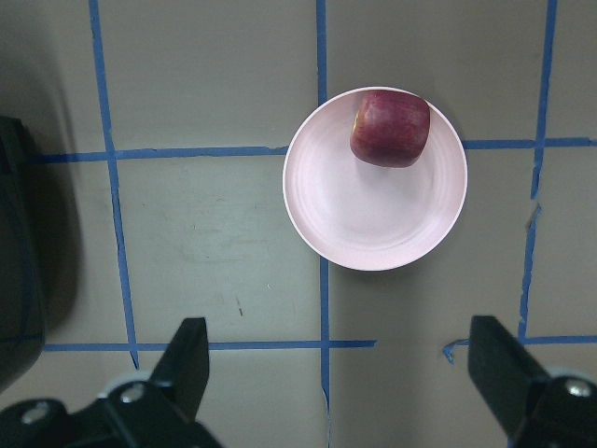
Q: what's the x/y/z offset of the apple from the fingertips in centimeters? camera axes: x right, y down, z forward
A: (6.7, -12.5, 24.3)
